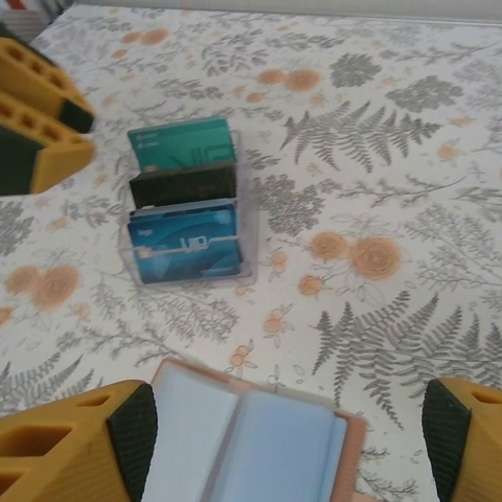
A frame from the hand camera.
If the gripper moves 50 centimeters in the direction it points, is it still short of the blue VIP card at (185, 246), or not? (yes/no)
No
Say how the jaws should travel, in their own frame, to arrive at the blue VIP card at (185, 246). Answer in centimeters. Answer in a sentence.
Measured from the fingertips in the tool frame, the blue VIP card at (185, 246) lies 8.4 centimeters left, 7.4 centimeters down and 23.4 centimeters forward.
